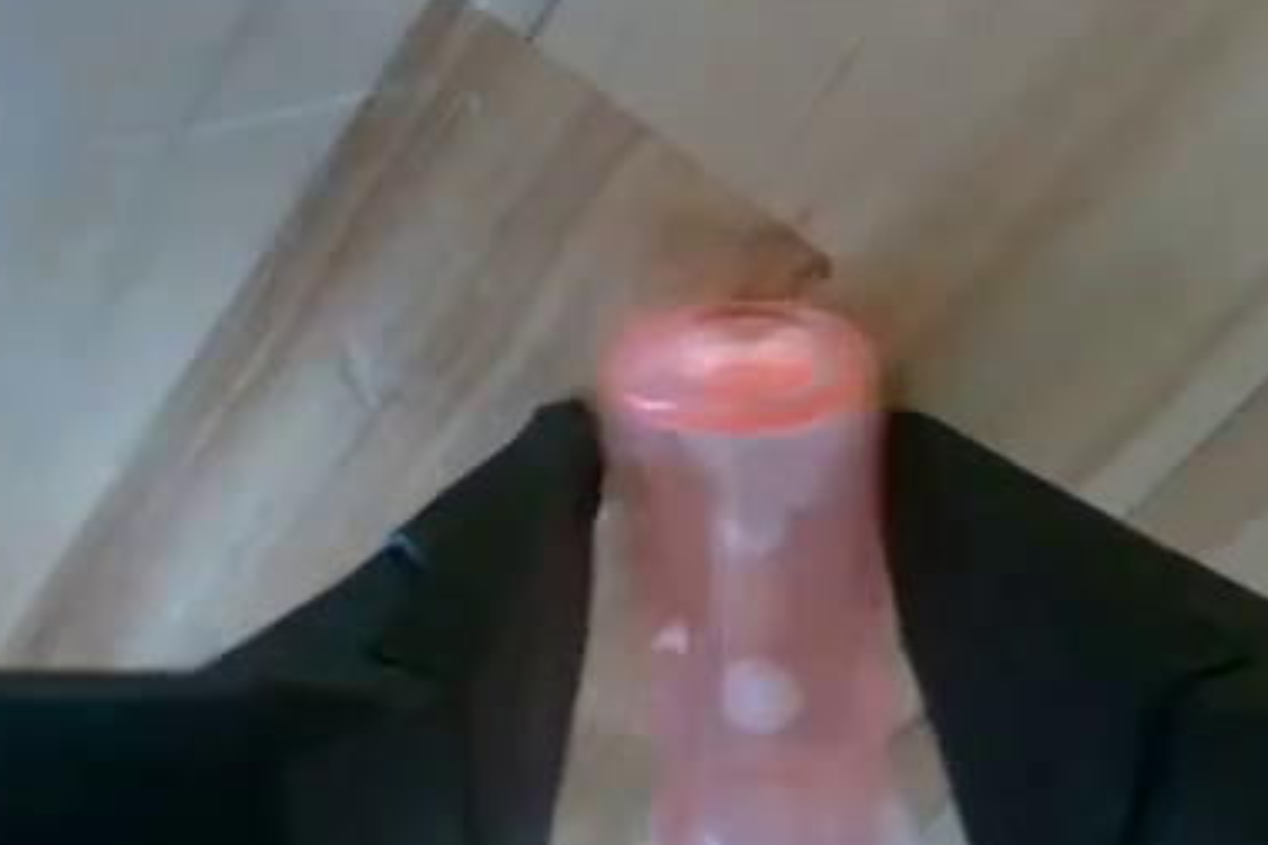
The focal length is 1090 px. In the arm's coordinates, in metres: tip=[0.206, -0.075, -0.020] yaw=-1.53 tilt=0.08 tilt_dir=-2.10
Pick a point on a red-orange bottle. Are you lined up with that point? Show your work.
Red-orange bottle: pixel (732, 538)
Going straight down, the gripper lands at: (758, 463)
Error right in the picture ≈ -0.004 m
Error up in the picture ≈ 0.000 m
Picture right, in the arm's axes = (cos(yaw), sin(yaw)) = (cos(-1.53), sin(-1.53)) = (0.041, -0.999)
Picture up, in the arm's axes = (-sin(yaw), cos(yaw)) = (0.999, 0.041)
Move = error right × picture right + error up × picture up = -0.004 × (0.041, -0.999) + 0.000 × (0.999, 0.041) = (0.000, 0.004) m
Target = tip + move = (0.206, -0.075) + (0.000, 0.004) = (0.206, -0.071) m
Distance to move = √(0.000² + 0.004²) = 0.004 m
Lined up (within 0.02 m)? 0.004 < 0.02, so yes
